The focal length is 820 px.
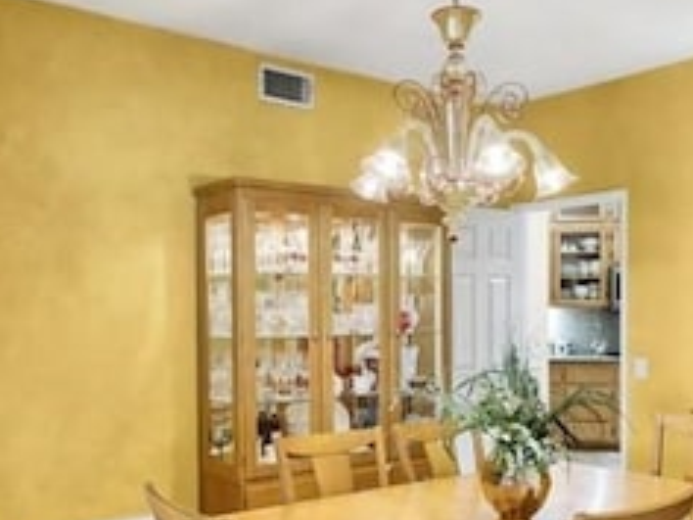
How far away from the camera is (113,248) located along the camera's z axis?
151 inches

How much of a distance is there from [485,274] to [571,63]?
1384 millimetres

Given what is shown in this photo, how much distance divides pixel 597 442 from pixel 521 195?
3.52 m

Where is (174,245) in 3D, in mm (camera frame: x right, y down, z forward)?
(-858, -56, 4046)

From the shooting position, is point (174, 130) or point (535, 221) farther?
point (535, 221)

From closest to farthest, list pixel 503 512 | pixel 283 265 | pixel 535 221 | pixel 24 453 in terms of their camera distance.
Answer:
pixel 503 512 → pixel 24 453 → pixel 283 265 → pixel 535 221

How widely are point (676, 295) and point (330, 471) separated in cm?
247

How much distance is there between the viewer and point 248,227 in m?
3.97

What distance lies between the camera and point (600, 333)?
8.50 m

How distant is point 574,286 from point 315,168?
462 cm

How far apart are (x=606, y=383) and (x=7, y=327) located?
242 inches

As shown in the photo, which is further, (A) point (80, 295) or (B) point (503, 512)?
(A) point (80, 295)

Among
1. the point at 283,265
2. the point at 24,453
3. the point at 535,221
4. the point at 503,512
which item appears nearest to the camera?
the point at 503,512

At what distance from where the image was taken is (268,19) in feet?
13.0

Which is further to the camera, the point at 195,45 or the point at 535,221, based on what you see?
the point at 535,221

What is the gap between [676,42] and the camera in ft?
14.2

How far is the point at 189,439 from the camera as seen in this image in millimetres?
4016

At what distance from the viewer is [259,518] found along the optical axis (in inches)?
99.8

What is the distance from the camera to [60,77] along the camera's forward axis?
12.2ft

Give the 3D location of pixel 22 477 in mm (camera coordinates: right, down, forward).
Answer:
(-1431, 964, 3475)

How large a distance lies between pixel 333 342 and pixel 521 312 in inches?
68.8

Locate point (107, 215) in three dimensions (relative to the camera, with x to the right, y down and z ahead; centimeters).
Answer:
(-113, -19, 383)

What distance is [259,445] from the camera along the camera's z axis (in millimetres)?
3954
